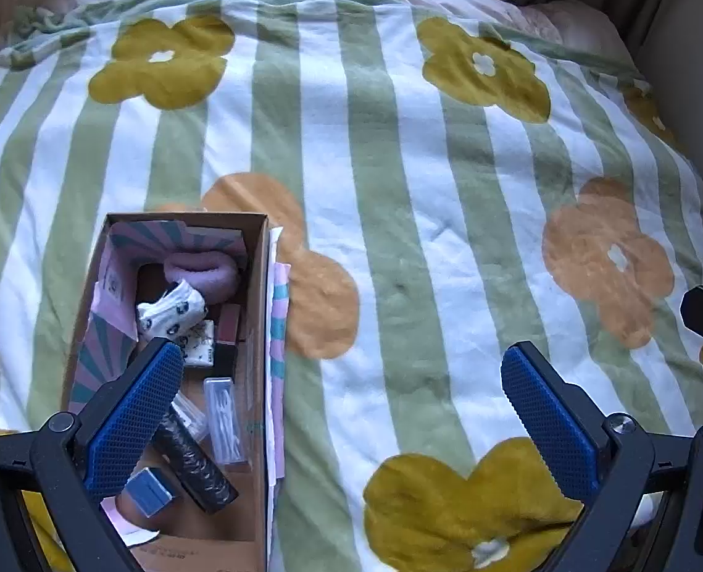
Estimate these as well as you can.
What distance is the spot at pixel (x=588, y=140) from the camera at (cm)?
About 52.1cm from the camera.

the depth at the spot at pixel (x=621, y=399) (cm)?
38.4cm or so.

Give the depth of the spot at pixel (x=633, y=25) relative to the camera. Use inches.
It's about 27.8in away.

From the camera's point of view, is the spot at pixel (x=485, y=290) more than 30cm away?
Yes

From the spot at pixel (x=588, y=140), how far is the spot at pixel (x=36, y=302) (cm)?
approx 84.8cm

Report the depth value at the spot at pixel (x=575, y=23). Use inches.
It's roughly 26.5in from the lens.

